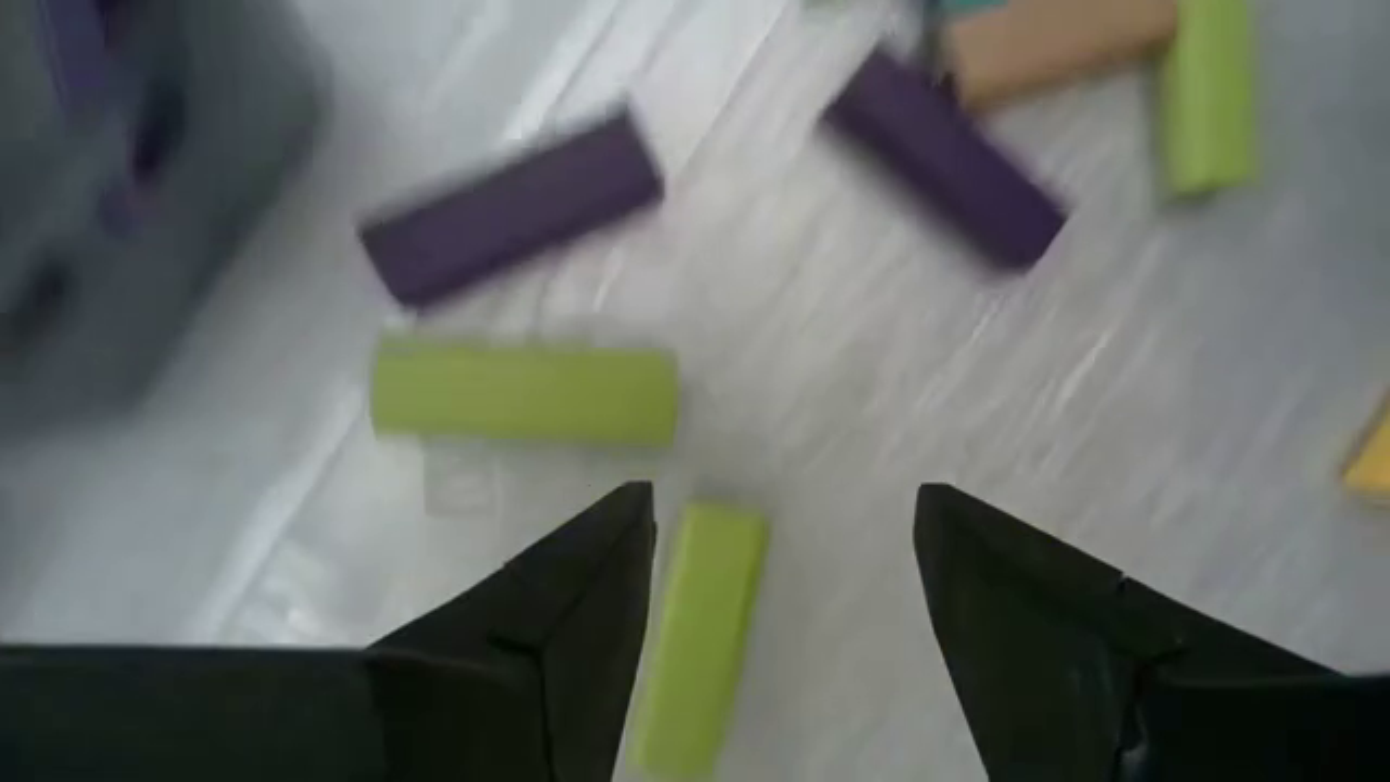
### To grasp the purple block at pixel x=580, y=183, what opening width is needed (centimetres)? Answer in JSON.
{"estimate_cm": 2.2}

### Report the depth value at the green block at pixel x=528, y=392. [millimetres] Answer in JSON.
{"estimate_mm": 178}

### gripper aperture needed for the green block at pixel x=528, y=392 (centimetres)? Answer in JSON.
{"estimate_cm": 2.4}

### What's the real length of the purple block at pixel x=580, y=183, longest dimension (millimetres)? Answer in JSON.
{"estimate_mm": 74}

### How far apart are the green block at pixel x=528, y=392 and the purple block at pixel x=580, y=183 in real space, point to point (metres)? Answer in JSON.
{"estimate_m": 0.055}

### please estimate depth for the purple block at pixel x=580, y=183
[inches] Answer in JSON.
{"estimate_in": 7.1}

